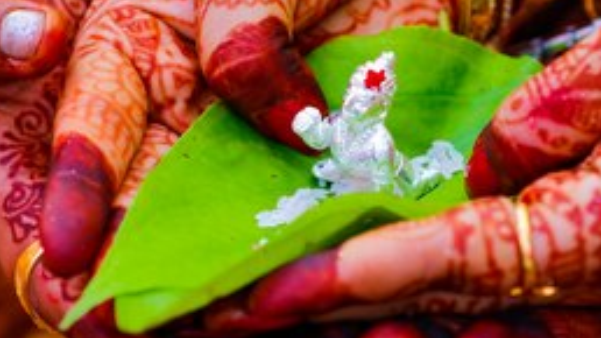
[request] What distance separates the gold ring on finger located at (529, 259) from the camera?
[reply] About 479 millimetres
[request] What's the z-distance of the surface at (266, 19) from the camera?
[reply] About 531 millimetres
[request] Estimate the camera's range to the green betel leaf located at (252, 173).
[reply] About 520 millimetres
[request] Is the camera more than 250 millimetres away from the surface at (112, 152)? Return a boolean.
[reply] True
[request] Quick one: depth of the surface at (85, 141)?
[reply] About 510 millimetres
